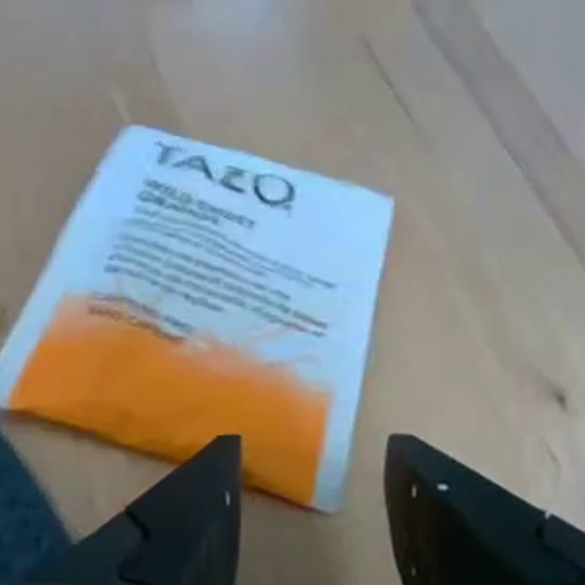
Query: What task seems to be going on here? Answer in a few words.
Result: Picking up a tea packet
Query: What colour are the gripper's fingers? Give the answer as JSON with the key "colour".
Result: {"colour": "black"}
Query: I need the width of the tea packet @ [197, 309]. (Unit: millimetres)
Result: around 71 mm
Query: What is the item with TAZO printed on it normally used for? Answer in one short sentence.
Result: It holds a tea bag for making a cup of tea.
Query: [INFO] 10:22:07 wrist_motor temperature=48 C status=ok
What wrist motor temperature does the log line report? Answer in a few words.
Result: 48 C
